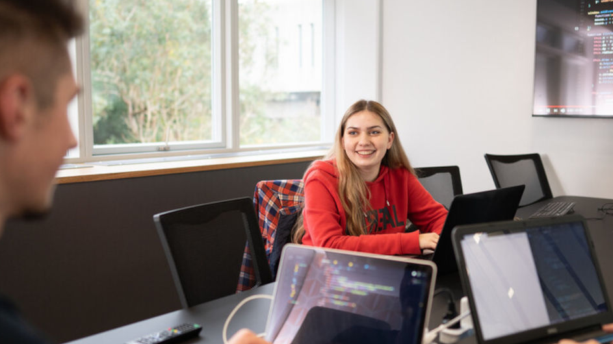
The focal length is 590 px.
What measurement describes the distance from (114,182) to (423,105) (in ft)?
7.66

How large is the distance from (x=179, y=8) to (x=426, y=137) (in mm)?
1939

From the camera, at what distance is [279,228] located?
2.22 meters

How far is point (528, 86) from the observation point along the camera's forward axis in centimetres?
378

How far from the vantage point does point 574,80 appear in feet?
11.6

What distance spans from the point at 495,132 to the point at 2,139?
146 inches

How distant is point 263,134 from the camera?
4196 mm

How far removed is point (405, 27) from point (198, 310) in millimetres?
3386

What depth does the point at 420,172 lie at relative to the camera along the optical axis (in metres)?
2.84

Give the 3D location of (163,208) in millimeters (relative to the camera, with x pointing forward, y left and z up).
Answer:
(3130, 764, -196)

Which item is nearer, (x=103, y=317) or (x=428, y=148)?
(x=103, y=317)

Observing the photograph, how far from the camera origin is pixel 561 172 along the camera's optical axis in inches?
145

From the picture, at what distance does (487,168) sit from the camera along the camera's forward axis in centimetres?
402

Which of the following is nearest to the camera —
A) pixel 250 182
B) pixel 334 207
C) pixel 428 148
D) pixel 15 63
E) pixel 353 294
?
pixel 15 63

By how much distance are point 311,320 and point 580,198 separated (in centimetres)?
270

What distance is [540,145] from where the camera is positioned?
12.4 ft

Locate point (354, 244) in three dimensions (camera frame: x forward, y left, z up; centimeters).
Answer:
(202, -17, -25)

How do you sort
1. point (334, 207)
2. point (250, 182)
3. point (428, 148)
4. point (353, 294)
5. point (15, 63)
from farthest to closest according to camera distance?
point (428, 148)
point (250, 182)
point (334, 207)
point (353, 294)
point (15, 63)

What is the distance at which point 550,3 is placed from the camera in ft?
11.8

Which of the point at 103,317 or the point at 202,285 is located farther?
the point at 103,317

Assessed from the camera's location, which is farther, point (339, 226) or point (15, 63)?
point (339, 226)

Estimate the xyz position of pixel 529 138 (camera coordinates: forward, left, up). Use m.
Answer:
(3.81, -1.44, 0.22)

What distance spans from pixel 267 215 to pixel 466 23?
7.80ft
